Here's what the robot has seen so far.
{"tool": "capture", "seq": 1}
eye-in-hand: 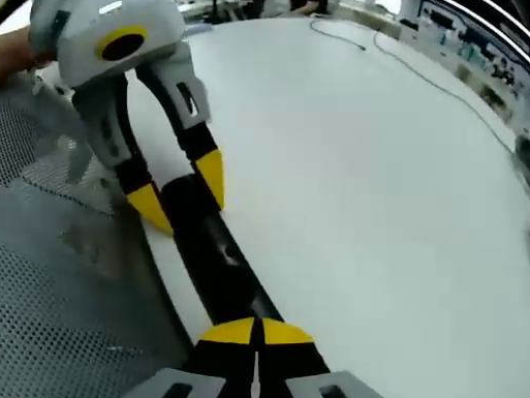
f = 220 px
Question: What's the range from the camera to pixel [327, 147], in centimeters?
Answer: 22.4

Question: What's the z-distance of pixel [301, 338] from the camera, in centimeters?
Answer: 7.7

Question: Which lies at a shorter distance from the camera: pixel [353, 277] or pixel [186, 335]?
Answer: pixel [186, 335]

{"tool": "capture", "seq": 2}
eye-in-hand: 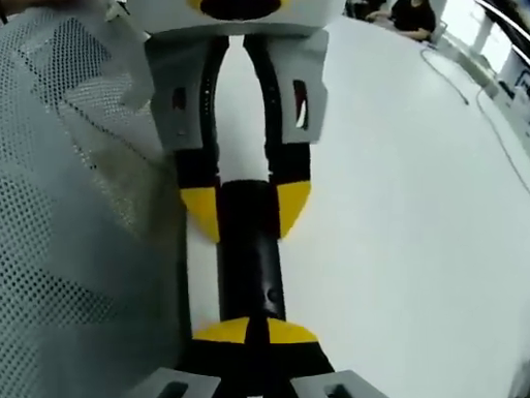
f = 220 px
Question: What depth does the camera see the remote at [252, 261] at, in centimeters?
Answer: 13.1

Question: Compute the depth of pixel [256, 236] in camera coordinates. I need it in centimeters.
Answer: 13.8

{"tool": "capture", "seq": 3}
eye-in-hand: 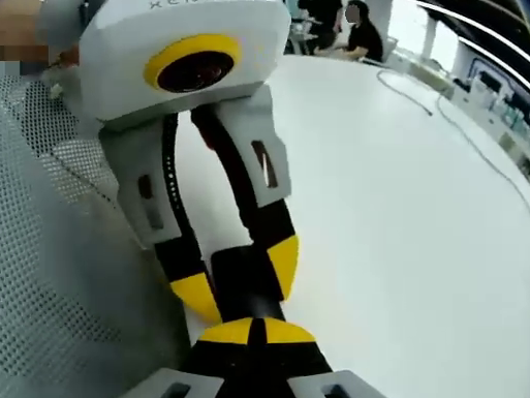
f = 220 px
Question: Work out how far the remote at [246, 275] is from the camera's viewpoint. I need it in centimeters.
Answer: 12.7

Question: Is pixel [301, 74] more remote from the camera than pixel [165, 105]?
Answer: Yes.

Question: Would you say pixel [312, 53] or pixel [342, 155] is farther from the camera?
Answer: pixel [312, 53]

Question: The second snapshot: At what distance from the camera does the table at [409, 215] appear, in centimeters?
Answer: 17.3

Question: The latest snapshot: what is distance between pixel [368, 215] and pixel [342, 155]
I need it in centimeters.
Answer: 9.3

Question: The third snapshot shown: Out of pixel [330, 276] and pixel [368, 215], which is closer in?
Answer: pixel [330, 276]

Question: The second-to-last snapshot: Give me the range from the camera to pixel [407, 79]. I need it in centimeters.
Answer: 31.9

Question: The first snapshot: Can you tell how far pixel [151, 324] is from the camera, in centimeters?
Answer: 12.5

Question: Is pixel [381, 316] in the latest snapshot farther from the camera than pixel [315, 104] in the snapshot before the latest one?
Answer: Yes.

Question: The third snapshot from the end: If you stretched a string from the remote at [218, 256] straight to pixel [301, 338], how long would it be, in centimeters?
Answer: 8.3

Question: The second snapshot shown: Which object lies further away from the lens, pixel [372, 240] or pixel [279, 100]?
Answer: pixel [372, 240]

